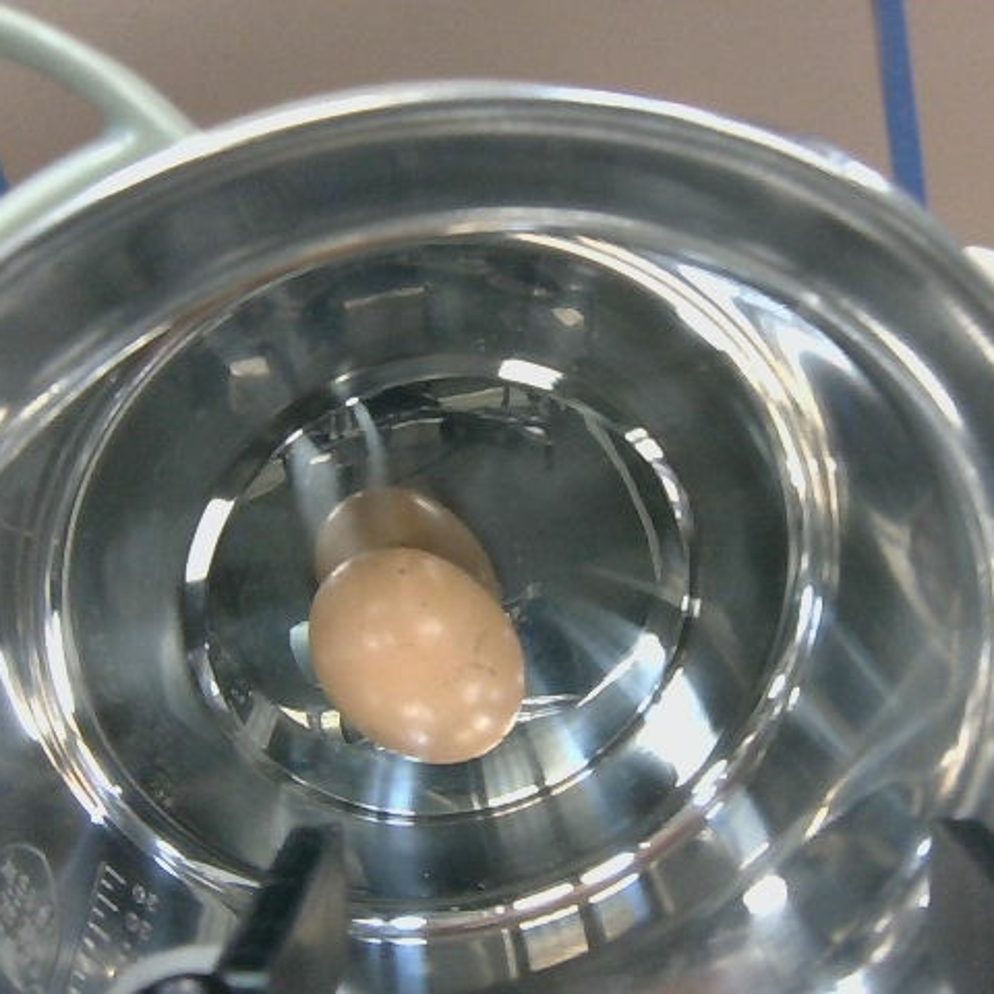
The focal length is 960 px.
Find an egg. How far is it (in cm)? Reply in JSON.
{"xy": [415, 647], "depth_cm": 21.8}
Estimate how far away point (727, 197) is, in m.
0.139
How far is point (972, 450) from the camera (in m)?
0.178
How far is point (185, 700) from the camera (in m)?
0.248
